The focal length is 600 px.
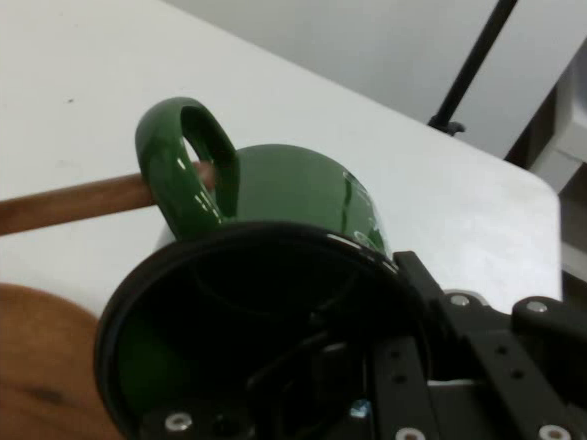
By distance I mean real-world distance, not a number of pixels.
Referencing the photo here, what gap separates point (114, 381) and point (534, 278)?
386 mm

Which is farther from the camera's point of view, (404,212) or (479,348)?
(404,212)

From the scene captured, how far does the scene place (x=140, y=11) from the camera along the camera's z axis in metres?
0.557

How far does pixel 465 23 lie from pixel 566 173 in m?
0.312

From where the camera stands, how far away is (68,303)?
29.9 cm

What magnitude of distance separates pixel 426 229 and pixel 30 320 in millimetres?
290

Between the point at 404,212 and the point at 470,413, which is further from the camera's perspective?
the point at 404,212

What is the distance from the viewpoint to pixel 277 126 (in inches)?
19.69

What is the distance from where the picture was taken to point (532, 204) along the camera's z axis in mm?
539

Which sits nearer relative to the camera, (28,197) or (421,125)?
(28,197)

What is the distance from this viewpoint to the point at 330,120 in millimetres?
533

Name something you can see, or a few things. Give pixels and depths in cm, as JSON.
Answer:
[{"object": "round peg", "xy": [64, 203], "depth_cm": 15.6}]

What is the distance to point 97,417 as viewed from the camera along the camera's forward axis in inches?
10.62

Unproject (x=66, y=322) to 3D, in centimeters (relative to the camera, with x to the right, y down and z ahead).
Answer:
(-10.9, 4.9, 29.4)

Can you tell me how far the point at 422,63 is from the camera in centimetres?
94.1

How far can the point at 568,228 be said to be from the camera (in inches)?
50.51

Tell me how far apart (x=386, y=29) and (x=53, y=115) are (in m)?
0.619

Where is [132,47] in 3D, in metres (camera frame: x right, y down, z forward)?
(-0.135, -0.146, 0.512)
